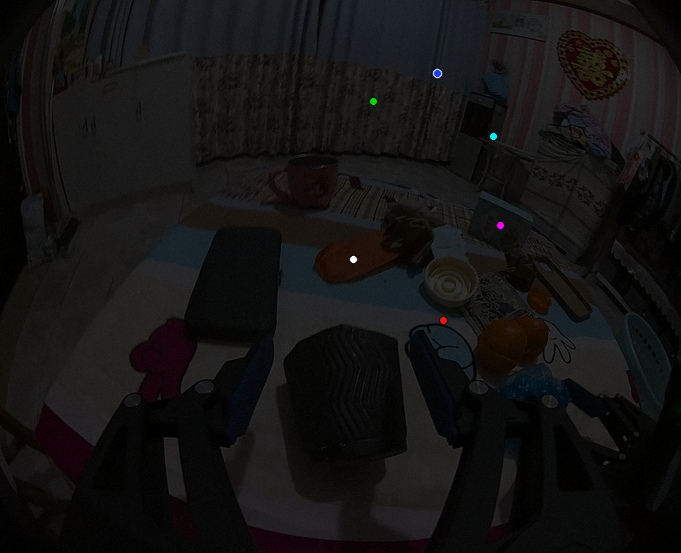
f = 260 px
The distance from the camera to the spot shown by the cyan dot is 2.23 m.
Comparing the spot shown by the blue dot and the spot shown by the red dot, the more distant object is the spot shown by the blue dot.
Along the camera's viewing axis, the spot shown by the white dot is 0.29 m out.
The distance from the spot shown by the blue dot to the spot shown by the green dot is 0.84 m.
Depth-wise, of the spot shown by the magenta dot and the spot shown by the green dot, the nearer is the spot shown by the magenta dot.
